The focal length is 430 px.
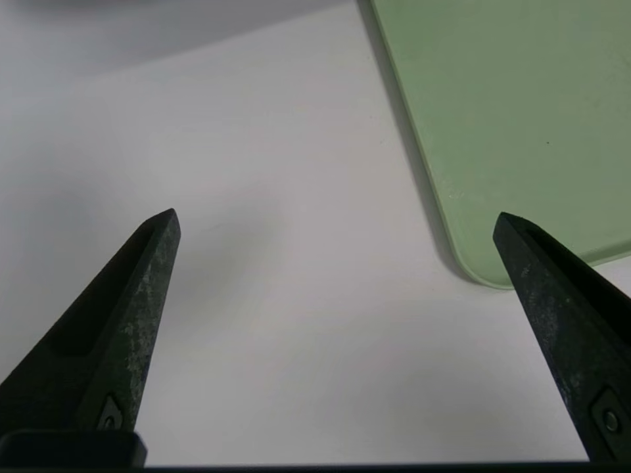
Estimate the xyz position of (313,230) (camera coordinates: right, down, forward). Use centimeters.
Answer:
(-0.2, -0.4, 29.1)

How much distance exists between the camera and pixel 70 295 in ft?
0.95

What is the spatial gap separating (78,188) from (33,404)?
0.889 feet

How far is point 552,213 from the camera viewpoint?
0.29 metres

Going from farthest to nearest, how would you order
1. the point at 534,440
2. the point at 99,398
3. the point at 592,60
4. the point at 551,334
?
the point at 592,60 > the point at 534,440 > the point at 551,334 > the point at 99,398

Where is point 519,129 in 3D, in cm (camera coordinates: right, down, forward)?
(14.1, -7.4, 29.4)

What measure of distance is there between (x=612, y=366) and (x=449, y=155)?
0.23 metres

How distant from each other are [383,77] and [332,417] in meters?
0.24

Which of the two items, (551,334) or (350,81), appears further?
(350,81)

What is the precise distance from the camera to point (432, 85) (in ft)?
0.98

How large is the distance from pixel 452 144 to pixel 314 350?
16.9 cm

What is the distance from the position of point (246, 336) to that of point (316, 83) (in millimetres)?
183

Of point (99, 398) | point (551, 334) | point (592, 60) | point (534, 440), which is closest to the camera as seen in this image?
point (99, 398)

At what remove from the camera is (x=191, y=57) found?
30.6cm

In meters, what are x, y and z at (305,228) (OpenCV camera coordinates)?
(-0.007, -0.005, 0.292)

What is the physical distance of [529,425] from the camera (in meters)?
0.28

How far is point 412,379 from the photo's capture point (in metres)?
0.28

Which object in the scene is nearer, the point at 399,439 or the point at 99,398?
the point at 99,398

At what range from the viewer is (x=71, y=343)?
75 mm

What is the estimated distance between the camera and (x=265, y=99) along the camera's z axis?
0.30 meters

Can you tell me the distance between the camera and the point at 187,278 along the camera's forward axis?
0.949 feet

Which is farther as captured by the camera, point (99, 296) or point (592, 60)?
point (592, 60)

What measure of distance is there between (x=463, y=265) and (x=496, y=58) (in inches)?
5.85
